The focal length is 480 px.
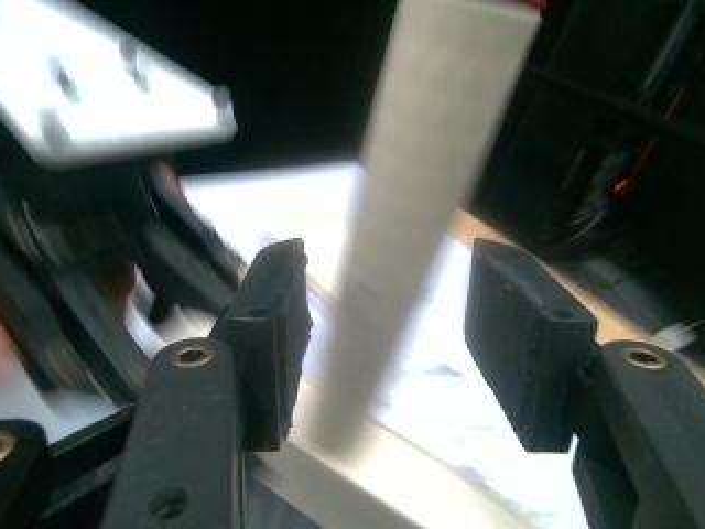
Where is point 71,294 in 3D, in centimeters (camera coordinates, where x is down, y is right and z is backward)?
(0.9, -8.4, -14.2)

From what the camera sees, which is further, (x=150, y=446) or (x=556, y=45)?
(x=556, y=45)

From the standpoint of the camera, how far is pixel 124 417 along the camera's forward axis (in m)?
0.066

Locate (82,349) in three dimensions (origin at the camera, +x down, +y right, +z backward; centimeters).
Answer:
(2.5, -8.0, -14.0)

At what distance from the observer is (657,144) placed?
173.3 cm

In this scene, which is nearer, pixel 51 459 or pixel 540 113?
pixel 51 459

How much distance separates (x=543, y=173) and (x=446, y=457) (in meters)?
1.503

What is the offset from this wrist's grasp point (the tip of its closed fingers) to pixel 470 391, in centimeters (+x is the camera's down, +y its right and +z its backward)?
(9.2, 8.4, -26.0)

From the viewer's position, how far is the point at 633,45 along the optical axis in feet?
4.935

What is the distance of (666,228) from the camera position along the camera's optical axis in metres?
1.695

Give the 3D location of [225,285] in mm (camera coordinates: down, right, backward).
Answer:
(8, -49, -186)

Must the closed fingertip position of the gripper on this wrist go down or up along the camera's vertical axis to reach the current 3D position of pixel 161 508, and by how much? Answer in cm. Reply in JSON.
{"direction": "down", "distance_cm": 1.8}

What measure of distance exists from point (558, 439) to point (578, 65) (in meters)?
1.770

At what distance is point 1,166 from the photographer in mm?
142

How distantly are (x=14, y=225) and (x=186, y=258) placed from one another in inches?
2.25

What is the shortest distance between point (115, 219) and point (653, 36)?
1.799 metres

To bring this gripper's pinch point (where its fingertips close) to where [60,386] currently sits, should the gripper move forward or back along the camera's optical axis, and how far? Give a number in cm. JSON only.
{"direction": "forward", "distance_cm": 2.2}

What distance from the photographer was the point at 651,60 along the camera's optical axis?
4.980 feet

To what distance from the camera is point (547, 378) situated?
7.8cm

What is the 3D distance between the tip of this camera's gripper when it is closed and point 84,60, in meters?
0.109

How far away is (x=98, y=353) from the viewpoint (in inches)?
5.45

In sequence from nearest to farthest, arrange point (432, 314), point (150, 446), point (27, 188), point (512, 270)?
point (150, 446), point (512, 270), point (27, 188), point (432, 314)

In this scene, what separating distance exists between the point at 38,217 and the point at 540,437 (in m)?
0.151

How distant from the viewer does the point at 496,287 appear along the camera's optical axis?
92mm

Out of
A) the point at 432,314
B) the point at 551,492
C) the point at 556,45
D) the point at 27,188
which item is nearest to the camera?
the point at 27,188

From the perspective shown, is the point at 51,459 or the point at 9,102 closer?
the point at 51,459

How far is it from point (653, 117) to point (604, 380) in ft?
6.000
